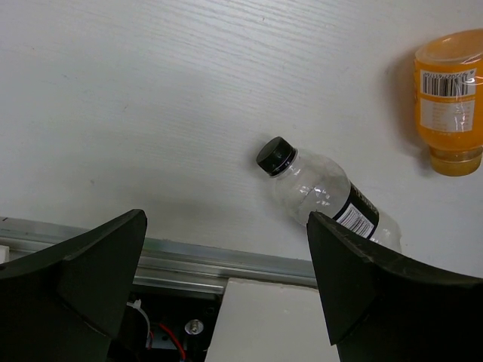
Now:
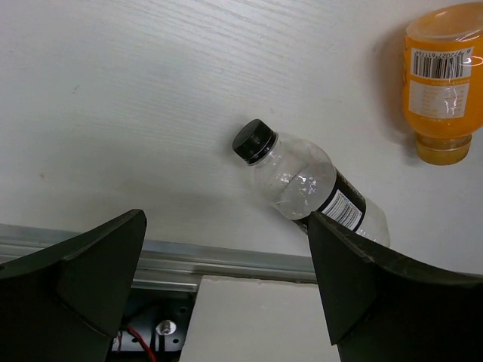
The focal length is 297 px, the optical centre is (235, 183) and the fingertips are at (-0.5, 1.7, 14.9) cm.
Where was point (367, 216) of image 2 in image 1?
[380, 227]
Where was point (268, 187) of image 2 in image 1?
[288, 198]
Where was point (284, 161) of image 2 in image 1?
[302, 174]
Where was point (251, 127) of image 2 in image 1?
[273, 144]
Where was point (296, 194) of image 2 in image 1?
[313, 205]
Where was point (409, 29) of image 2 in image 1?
[418, 53]
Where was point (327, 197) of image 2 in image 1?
[341, 208]
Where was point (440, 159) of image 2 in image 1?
[453, 170]
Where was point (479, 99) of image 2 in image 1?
out of view
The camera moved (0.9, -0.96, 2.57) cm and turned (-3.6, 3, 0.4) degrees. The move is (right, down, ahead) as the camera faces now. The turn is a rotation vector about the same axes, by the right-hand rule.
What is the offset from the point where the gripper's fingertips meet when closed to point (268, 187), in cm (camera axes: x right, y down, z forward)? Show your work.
In image 1: (288, 198)
Lens distortion: small
With the camera's turn undone = (288, 198) rotated by (3.6, -3, -0.4) degrees = (272, 179)
Shift in y = 179 - 187 = -8 px, too small to triangulate
Depth by eye ≈ 21.5 cm
Right of the camera = (x - centre x) * depth / focal length = (268 - 235) * 21.5 / 297 = 2.4 cm
Down from the camera = (y - centre y) * depth / focal length = (187 - 183) * 21.5 / 297 = 0.3 cm
From the fingertips = (right, down, depth) - fingertips = (2.4, 0.3, 21.5) - (-0.5, 1.7, 14.9) = (2.9, -1.4, 6.6) cm
Would the fingertips close on that exact spot? no
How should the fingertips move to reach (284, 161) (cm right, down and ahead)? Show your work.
In image 1: (302, 174)
Lens distortion: small
With the camera's turn undone = (302, 174) rotated by (3.6, -3, -0.4) degrees = (286, 155)
Shift in y = 155 - 161 = -6 px, too small to triangulate
Depth by eye ≈ 20.8 cm
Right of the camera = (x - centre x) * depth / focal length = (284 - 235) * 20.8 / 297 = 3.4 cm
Down from the camera = (y - centre y) * depth / focal length = (161 - 183) * 20.8 / 297 = -1.5 cm
From the fingertips = (right, down, depth) - fingertips = (3.4, -1.5, 20.8) - (-0.5, 1.7, 14.9) = (3.9, -3.2, 5.9) cm
Would the fingertips close on that exact spot? no
